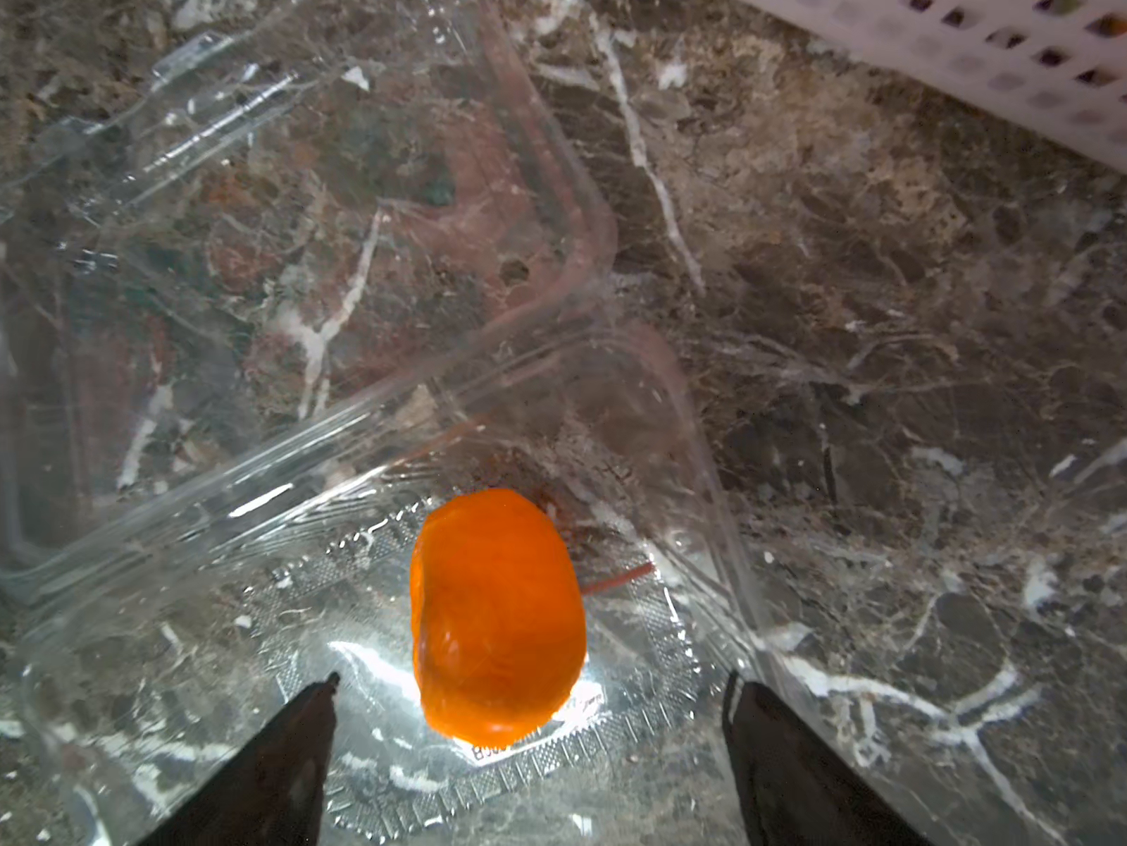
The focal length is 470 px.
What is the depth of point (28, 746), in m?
0.177
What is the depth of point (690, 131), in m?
0.147
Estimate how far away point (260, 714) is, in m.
0.168
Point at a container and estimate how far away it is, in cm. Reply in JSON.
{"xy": [336, 201], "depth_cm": 15.7}
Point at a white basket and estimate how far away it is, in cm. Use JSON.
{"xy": [1092, 60], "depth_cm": 10.2}
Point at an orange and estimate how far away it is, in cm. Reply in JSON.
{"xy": [496, 603], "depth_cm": 10.9}
